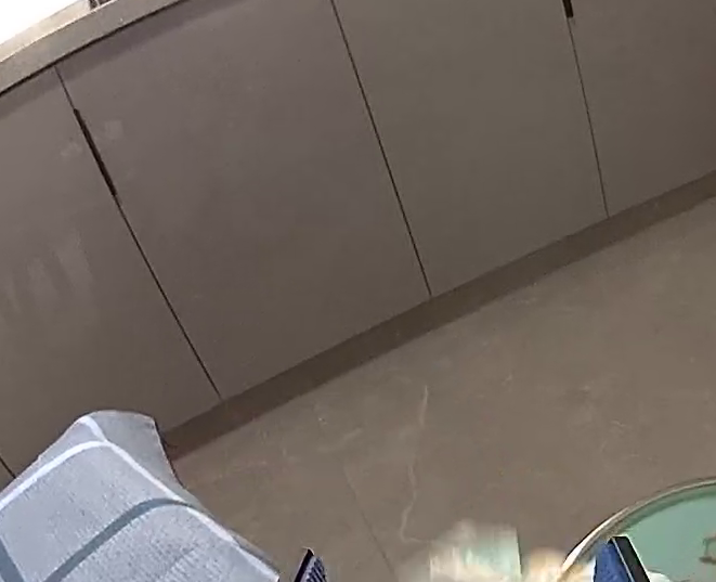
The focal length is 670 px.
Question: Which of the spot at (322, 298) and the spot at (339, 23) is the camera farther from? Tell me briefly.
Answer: the spot at (322, 298)

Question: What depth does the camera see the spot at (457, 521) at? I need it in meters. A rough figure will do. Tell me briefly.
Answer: Maybe 0.88m.

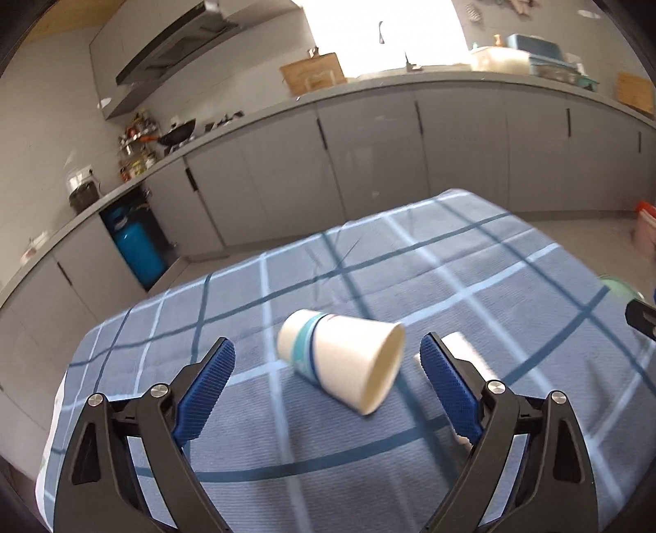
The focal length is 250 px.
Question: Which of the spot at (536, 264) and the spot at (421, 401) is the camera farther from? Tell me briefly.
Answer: the spot at (536, 264)

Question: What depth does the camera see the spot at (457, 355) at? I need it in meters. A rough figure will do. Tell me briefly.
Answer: Maybe 0.17m.

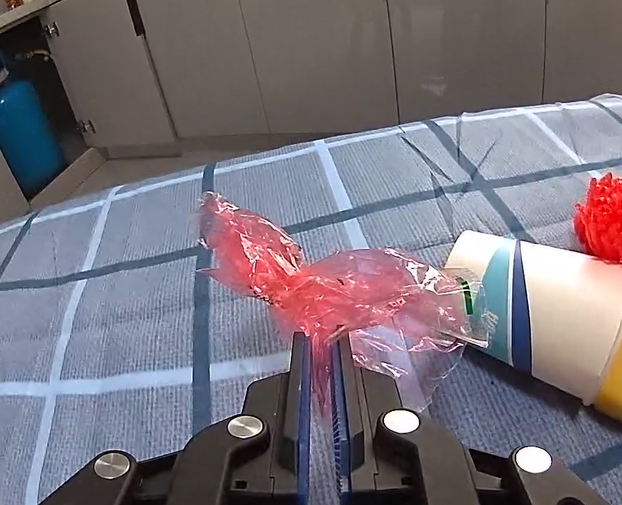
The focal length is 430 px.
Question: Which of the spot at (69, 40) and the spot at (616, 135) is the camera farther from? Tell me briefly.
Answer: the spot at (69, 40)

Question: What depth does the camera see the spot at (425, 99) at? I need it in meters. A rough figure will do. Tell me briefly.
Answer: Maybe 1.15m.

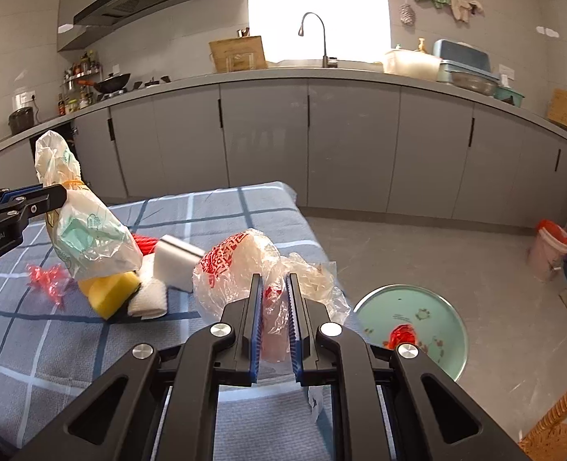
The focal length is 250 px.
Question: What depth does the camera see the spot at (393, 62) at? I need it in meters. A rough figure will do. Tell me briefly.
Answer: Maybe 0.91m.

